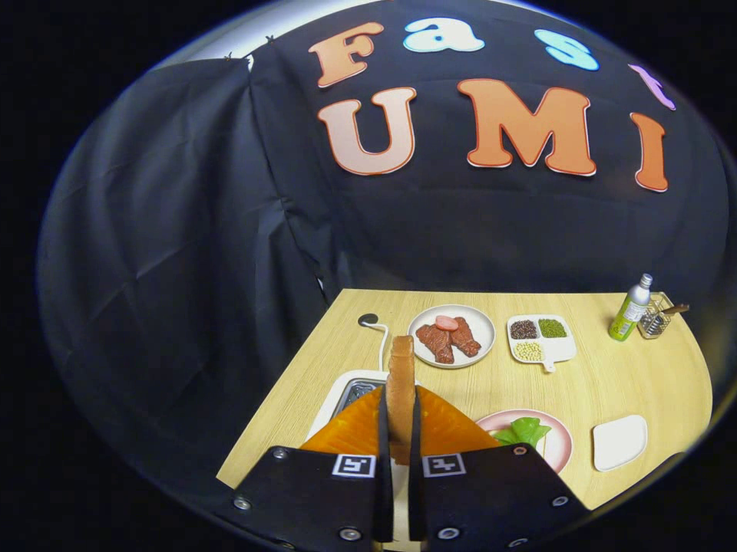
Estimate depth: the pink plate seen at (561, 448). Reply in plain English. Close to 21.0 centimetres.
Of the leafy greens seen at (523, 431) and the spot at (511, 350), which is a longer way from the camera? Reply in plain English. The spot at (511, 350) sits farther back.
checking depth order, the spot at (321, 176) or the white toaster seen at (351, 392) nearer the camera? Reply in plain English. I'd say the white toaster seen at (351, 392).
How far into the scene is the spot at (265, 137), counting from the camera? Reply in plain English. 71.6 centimetres from the camera.
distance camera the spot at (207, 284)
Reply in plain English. I'd say 68.2 centimetres.
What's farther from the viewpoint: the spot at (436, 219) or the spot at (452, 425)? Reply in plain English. That's the spot at (436, 219).
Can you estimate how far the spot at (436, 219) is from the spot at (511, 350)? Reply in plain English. About 47.7 centimetres apart.
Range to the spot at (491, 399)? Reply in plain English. About 36.4 centimetres.
